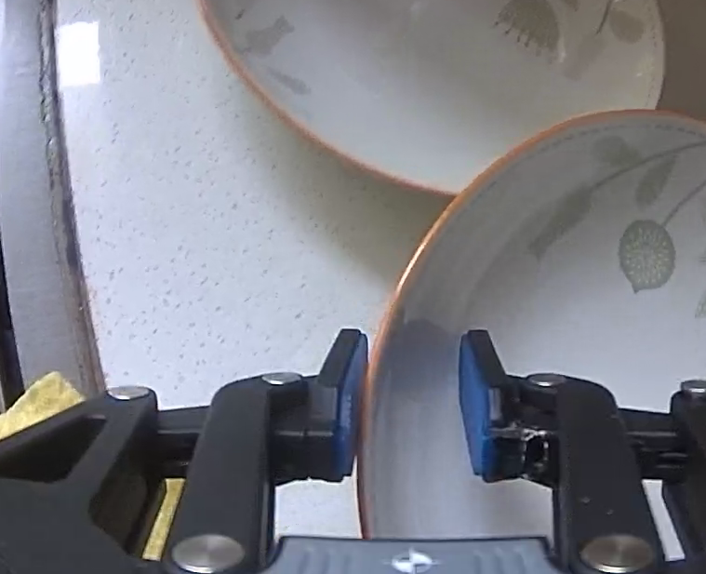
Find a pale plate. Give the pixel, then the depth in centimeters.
(649, 272), 19.2 cm

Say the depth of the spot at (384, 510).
Looking through the camera, the spot at (384, 510) is about 14.4 cm away.

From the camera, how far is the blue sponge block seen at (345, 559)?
I can't find the blue sponge block in this picture.

